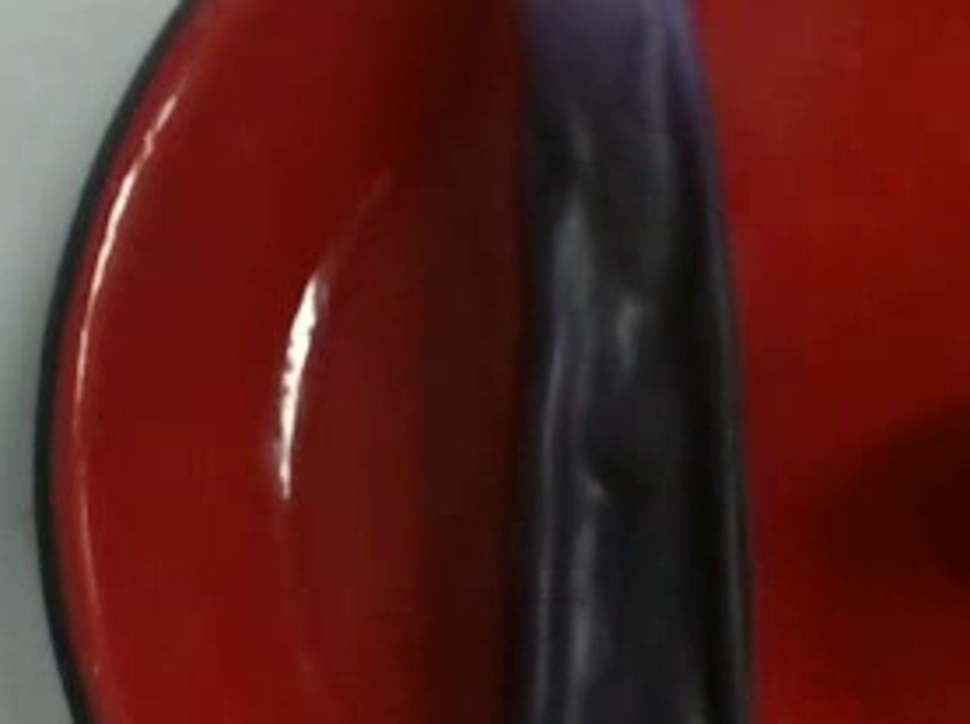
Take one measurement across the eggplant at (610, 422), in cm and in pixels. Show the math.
Actual span: about 3.0 cm
Opposite edges: (523, 423), (740, 421)
Span in pixels = sqrt((740 - 523)^2 + (423 - 421)^2) = 217 px
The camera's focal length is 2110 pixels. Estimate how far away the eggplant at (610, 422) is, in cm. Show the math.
Depth = focal length * actual span / span in pixels = 2110 * 3.0 / 217 = 29.2 cm
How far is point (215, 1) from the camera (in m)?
0.321
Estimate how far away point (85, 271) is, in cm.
31.1
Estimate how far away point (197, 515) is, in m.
0.317
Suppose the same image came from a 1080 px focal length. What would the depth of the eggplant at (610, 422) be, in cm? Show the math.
Depth = focal length * actual span / span in pixels = 1080 * 3.0 / 217 = 14.9 cm
